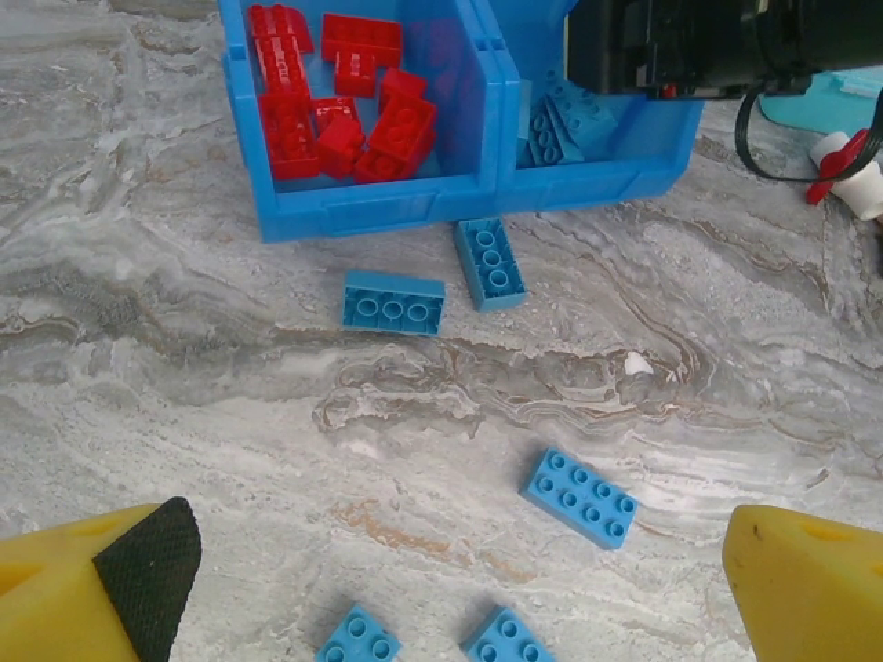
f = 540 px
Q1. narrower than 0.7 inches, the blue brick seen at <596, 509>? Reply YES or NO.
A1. NO.

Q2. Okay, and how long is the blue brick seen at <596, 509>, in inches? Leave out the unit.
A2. 2.5

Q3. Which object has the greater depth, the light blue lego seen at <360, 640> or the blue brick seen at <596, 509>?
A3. blue brick

